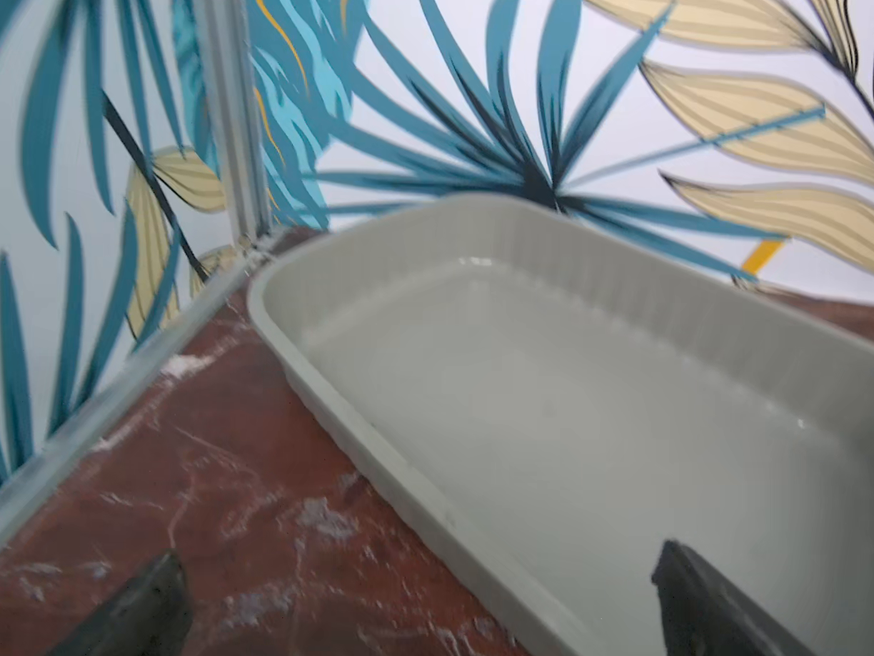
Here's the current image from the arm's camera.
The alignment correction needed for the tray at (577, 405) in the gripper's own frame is 4.0 in to the right and 4.5 in down.
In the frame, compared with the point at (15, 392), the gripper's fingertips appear lower.
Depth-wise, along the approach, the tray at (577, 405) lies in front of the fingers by 7.4 in.
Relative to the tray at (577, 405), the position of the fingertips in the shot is lower.
